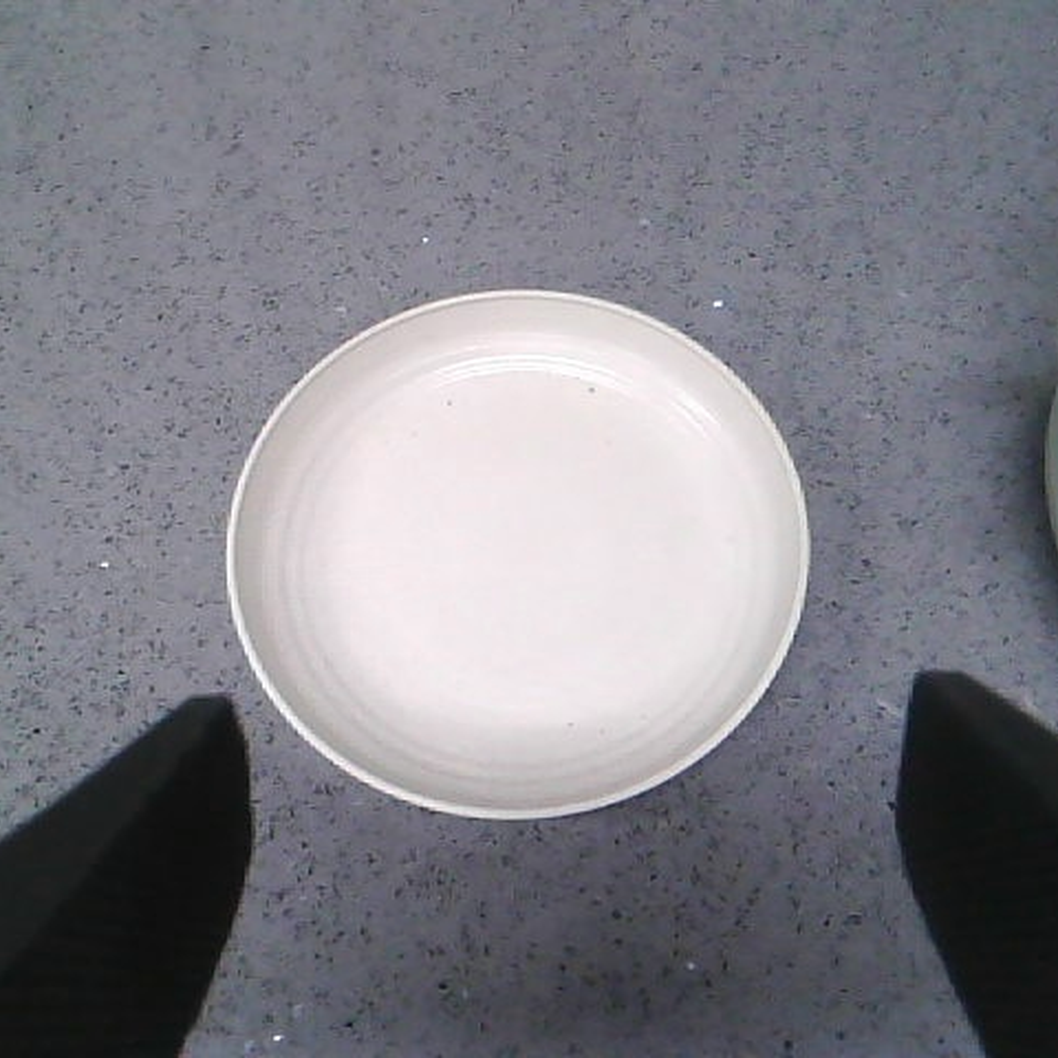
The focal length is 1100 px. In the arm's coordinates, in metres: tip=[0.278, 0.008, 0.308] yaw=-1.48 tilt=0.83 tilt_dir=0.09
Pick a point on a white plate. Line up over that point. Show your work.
White plate: pixel (516, 560)
Going straight down, the gripper lands at: (555, 930)
Gap right in the image ≈ -0.014 m
Gap up in the image ≈ 0.119 m
Image right, in the arm's axes = (cos(yaw), sin(yaw)) = (cos(-1.48), sin(-1.48)) = (0.091, -0.996)
Image up, in the arm's axes = (-sin(yaw), cos(yaw)) = (0.996, 0.091)
Move = gap right × image right + gap up × image up = -0.014 × (0.091, -0.996) + 0.119 × (0.996, 0.091) = (0.117, 0.025) m
Target = tip + move = (0.278, 0.008) + (0.117, 0.025) = (0.395, 0.033) m
Length of the move = √(0.117² + 0.025²) = 0.120 m
Lined up already (within 0.02 m)? 0.120 ≥ 0.02, so no
